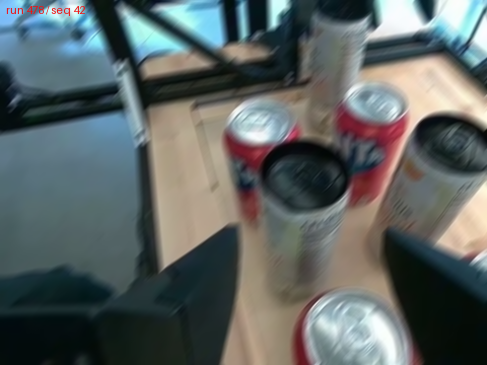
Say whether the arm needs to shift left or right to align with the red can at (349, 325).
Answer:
right
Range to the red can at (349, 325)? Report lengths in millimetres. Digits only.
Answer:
173
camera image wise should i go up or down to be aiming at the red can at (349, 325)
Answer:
down
